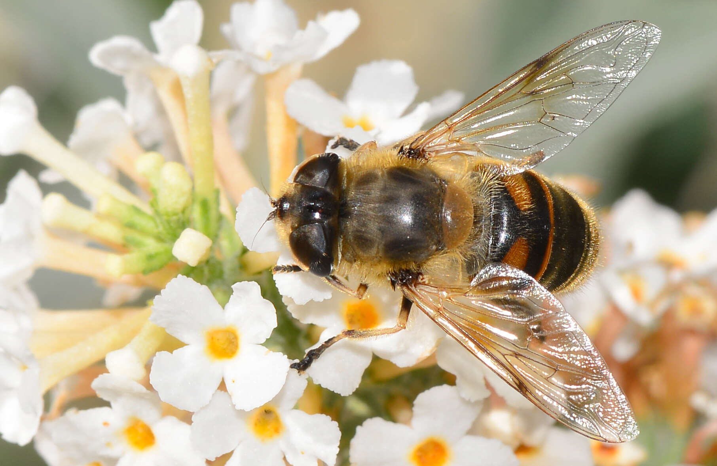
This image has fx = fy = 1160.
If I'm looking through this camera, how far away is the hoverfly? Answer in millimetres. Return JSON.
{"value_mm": 47}
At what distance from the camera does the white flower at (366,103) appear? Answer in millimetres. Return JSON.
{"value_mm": 53}
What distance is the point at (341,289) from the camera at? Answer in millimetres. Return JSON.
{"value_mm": 47}
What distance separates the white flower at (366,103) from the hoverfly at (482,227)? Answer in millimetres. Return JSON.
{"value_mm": 9}
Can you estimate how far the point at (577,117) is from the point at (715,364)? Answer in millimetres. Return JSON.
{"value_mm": 21}
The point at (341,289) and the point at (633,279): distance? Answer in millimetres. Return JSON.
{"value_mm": 22}
